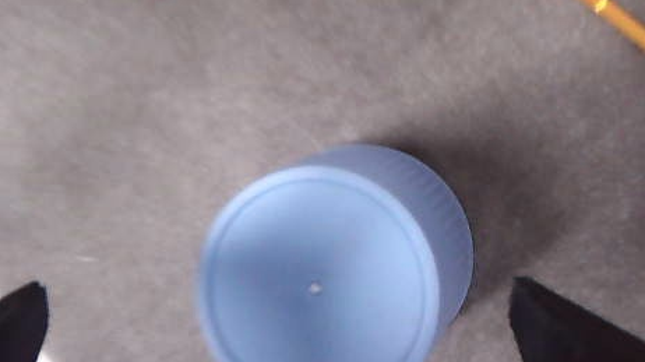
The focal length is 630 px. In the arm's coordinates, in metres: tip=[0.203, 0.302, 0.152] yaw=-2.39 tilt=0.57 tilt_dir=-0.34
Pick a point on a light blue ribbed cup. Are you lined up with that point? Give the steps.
Light blue ribbed cup: at (339, 259)
Spot straight below the gripper: (306, 291)
Error right in the image ~ 0.008 m
Error up in the image ~ 0.007 m
Image right, in the arm's axes = (cos(yaw), sin(yaw)) = (cos(-2.39), sin(-2.39)) = (-0.731, -0.683)
Image up, in the arm's axes = (-sin(yaw), cos(yaw)) = (0.683, -0.731)
Move = error right * image right + error up * image up = 0.008 * (-0.731, -0.683) + 0.007 * (0.683, -0.731) = (-0.001, -0.011) m
Target = tip + move = (0.203, 0.302) + (-0.001, -0.011) = (0.202, 0.291) m
Length of the move = sqrt((-0.001)**2 + (-0.011)**2) = 0.011 m
Lined up (within 0.02 m)? 0.011 < 0.02, so yes
